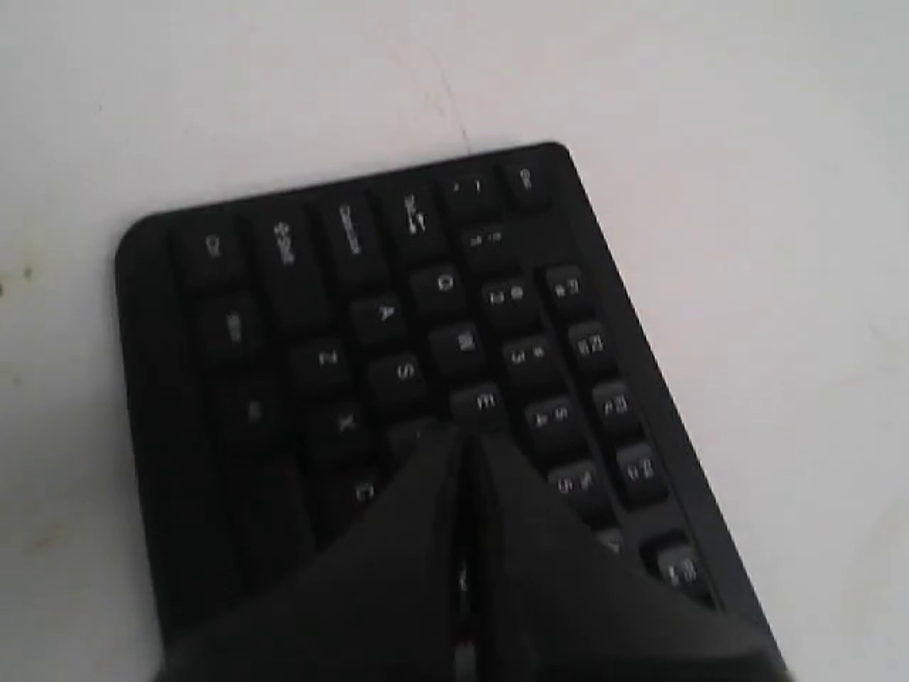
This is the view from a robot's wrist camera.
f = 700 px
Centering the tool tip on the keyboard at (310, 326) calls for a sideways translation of 4 cm to the left.
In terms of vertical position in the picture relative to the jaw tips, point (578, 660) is further down.
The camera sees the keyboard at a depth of 19 cm.
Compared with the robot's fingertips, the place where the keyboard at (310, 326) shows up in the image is higher.
